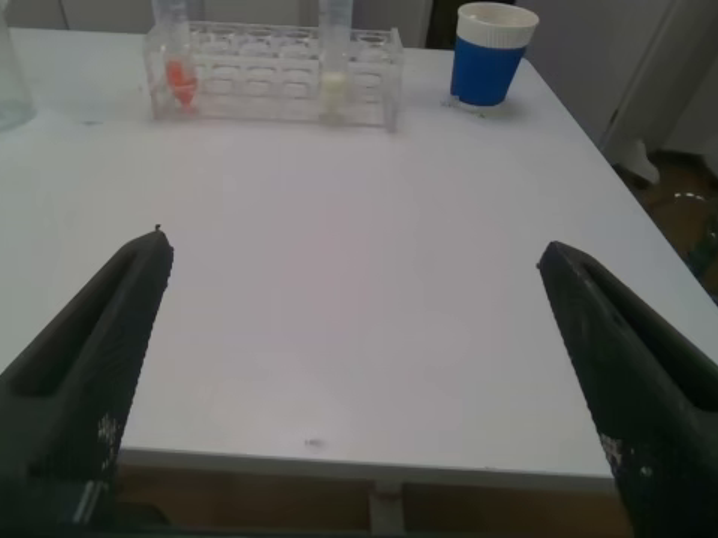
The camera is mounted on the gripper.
[request] the depth at the surface at (587,284)? Reply in plain English.
[reply] The depth of the surface at (587,284) is 10.7 cm.
[request] is the surface at (500,326) nearer to camera compared to the surface at (124,94)
Answer yes or no.
[reply] Yes
[request] Length of the straight line joining the surface at (572,458) and the surface at (539,498)? Reply in plain English.
[reply] The vector from the surface at (572,458) to the surface at (539,498) has a length of 2.8 cm.
[request] Estimate depth: the surface at (572,458). Reply in plain English.
[reply] The camera is separated from the surface at (572,458) by 25.0 cm.
[request] Would you say the surface at (151,181) lies more than 92 cm from where the camera is? Answer yes or no.
[reply] No
[request] Tell me the distance between the surface at (587,284) and the surface at (124,94). Reply in plain English.
[reply] distance from the surface at (587,284) to the surface at (124,94) is roughly 52.2 cm
[request] distance from camera to the surface at (394,465)? Reply in plain English.
[reply] Relative to the camera, the surface at (394,465) sits at a depth of 23.6 cm.
